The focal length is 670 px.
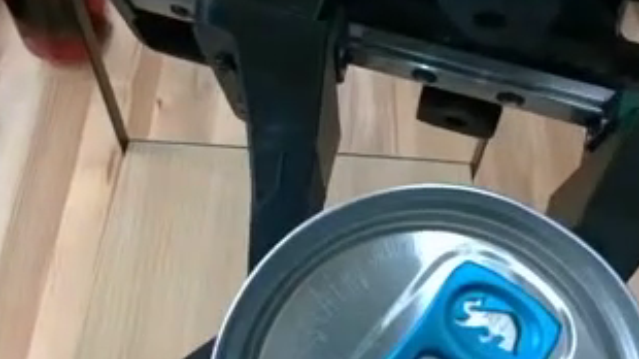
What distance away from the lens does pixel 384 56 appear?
157mm

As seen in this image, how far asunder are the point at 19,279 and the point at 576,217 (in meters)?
0.340

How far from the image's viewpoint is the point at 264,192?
0.460ft

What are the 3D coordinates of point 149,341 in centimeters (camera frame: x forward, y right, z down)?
(31.7, -8.3, 7.9)

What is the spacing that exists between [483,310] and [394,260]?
0.49 inches

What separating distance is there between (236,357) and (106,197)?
1.192 ft

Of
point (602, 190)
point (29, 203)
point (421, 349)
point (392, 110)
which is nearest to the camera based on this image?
point (421, 349)

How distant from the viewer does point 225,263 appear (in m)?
0.343

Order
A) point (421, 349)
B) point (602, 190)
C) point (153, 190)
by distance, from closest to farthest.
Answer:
point (421, 349), point (602, 190), point (153, 190)

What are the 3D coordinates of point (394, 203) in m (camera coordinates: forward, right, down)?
(0.085, 0.009, 0.003)

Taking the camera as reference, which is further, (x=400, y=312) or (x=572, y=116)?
(x=572, y=116)

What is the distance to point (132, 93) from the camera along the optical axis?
18.56 inches

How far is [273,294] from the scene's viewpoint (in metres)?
0.081

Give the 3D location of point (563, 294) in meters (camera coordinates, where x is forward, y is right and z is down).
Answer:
(0.079, 0.029, 0.014)

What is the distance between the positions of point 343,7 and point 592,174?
0.064 meters

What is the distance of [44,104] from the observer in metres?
0.464

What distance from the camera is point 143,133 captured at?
451 mm

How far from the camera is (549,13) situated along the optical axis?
0.446ft

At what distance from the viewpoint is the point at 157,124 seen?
455 millimetres

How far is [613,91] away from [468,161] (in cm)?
29.1

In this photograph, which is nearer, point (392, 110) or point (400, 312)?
point (400, 312)

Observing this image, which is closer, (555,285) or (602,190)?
(555,285)
